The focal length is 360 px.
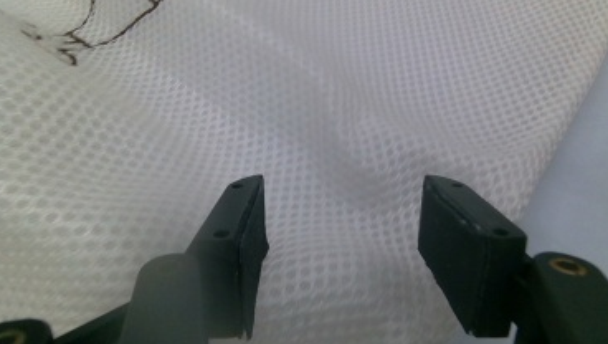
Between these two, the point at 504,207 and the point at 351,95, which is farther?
the point at 351,95

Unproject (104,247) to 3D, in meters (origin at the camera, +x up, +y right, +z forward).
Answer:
(-0.020, -0.054, 0.097)

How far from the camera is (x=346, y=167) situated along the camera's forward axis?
0.14 meters

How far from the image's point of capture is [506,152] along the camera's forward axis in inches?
5.29

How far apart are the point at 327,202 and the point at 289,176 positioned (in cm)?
2.1

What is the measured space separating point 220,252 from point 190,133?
10.3cm

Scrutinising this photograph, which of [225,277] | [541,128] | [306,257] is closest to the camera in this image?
[225,277]

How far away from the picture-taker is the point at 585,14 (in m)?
0.18

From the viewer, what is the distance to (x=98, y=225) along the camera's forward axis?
0.10 m

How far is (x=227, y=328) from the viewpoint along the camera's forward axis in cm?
7.3

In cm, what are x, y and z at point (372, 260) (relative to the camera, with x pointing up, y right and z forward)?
(-2.6, 2.0, 10.5)

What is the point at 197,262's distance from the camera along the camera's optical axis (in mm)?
69

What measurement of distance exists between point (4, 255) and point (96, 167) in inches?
1.31

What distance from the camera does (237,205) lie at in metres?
0.08

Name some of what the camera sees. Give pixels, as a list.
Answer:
- mesh [342, 232]

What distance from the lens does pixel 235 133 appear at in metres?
0.16

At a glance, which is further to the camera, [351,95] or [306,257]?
[351,95]
